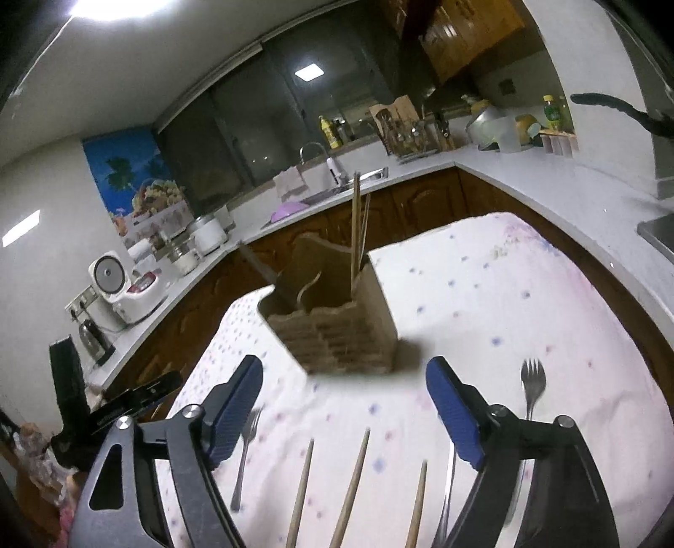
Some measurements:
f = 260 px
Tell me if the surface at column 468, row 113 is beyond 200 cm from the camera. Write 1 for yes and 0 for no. 0
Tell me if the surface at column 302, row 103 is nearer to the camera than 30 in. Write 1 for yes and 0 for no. 0
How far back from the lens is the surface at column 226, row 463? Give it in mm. The depth is 278 mm.
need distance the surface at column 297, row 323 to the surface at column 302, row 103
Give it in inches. roughly 76 in
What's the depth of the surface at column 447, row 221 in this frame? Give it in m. Estimated at 1.22 m.
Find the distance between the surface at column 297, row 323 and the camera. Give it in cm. Depth: 32 cm.
